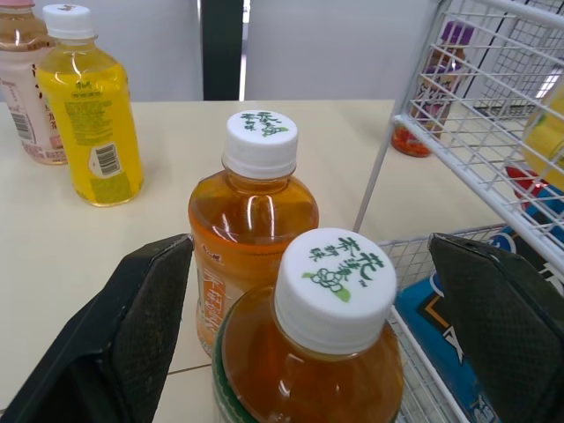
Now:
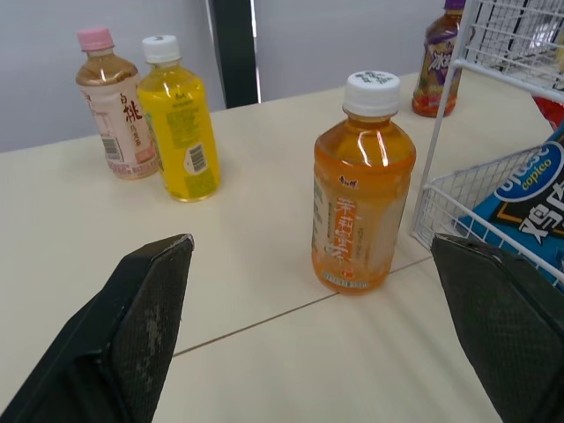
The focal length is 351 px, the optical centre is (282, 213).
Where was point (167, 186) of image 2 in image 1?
[73, 184]
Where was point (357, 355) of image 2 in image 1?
out of view
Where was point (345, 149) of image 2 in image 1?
[217, 210]
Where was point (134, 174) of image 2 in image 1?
[48, 160]
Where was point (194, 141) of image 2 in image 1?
[102, 140]
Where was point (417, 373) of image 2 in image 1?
out of view
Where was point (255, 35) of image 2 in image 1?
[246, 21]
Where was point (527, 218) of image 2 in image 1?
[452, 326]
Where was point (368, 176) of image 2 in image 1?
[233, 254]
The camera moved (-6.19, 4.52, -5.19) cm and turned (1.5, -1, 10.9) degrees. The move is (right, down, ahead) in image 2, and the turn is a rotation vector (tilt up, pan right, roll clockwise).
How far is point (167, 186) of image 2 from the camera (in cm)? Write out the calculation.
In image 1: (73, 184)
Lens distortion: small
With the camera's turn undone = (73, 184) rotated by (-1.5, 1, -10.9) degrees = (80, 232)
Disparity in x = 80 - 167 = -87 px
Pixels from centre = 80 - 282 = -202 px
Depth = (focal length * move right - pixels from centre * move ahead) / disparity = (351 * (-6.19) - (-202) * (-5.19)) / (-87) = (-2172.69 - 1048.38) / (-87) = -3221.07 / (-87) = 37.0 cm
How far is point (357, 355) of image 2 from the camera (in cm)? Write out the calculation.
In image 1: out of view, so can't triangulate
Depth ~ 23.3 cm
